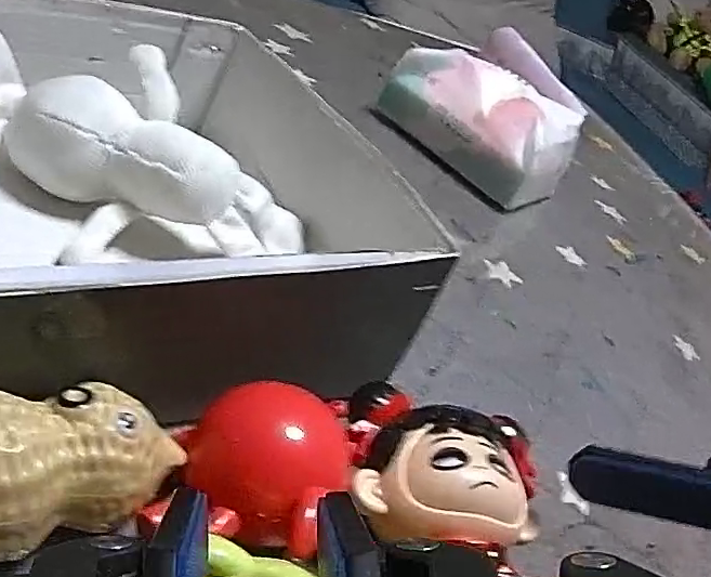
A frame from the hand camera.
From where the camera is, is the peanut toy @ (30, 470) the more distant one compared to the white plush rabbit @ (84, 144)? No.
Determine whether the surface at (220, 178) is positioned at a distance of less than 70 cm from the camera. Yes.
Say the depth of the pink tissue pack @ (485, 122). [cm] Roughly 51.0 cm.
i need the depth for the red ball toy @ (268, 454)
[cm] Roughly 21.6 cm.
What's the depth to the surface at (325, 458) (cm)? Roughly 22.2 cm.
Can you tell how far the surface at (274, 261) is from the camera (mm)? Roughly 237 mm.
